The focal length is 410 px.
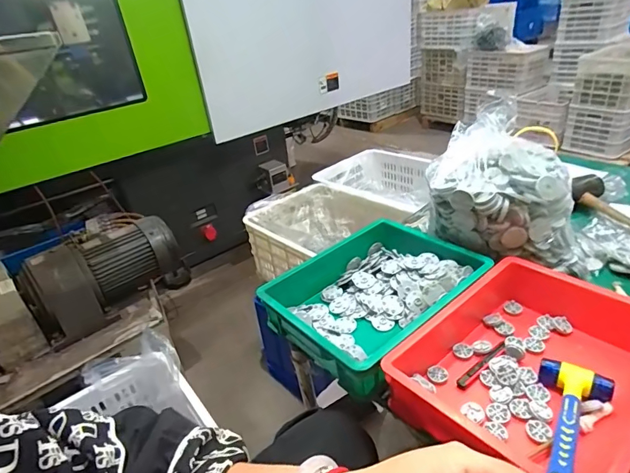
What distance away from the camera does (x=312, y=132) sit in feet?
8.839

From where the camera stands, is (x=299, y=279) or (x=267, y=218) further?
(x=267, y=218)

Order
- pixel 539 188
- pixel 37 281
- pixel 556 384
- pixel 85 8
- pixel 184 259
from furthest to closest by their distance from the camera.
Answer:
pixel 184 259 → pixel 85 8 → pixel 37 281 → pixel 539 188 → pixel 556 384

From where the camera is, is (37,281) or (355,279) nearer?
(355,279)

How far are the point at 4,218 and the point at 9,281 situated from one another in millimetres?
916

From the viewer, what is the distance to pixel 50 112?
185.4 centimetres

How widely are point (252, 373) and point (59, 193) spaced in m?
1.231

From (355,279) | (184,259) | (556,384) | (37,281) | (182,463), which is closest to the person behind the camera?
(182,463)

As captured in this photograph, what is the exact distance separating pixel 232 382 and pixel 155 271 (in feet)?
1.957

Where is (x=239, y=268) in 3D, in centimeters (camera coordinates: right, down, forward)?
(-42.2, 18.2, 229.9)

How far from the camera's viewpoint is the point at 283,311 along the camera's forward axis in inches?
27.32

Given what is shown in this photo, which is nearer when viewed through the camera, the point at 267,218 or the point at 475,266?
the point at 475,266

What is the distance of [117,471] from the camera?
29.4 cm

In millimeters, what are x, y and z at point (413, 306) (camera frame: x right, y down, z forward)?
(173, 123, 719)

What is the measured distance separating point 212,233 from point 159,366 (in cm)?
151.0

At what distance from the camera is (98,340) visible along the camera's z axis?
50.73 inches

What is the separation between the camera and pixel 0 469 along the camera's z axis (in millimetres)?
239

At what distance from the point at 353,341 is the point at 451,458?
472mm

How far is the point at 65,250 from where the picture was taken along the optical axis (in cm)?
128.7

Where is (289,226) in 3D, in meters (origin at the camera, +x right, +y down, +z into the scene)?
(-0.091, -0.035, 1.435)

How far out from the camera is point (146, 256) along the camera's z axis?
4.502 ft

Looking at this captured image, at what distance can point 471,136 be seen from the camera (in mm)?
780

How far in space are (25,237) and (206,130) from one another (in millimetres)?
1036
